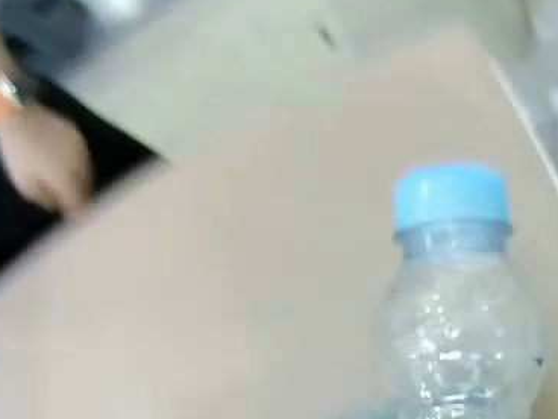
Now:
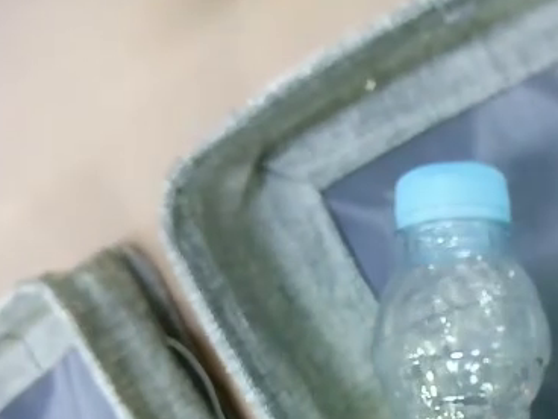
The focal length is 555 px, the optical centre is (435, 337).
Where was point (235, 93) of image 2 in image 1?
out of view
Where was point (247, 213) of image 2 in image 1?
out of view
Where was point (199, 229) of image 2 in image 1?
out of view
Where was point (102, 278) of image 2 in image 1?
out of view
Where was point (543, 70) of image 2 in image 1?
out of view
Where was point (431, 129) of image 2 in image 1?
out of view
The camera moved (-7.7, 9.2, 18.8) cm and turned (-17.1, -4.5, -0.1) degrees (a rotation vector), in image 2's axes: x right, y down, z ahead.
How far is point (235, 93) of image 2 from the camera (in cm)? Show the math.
Same point in image 1: out of view, so can't triangulate
Depth ≈ 26.1 cm
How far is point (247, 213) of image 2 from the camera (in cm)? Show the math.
Same point in image 1: out of view, so can't triangulate
Depth ≈ 24.8 cm
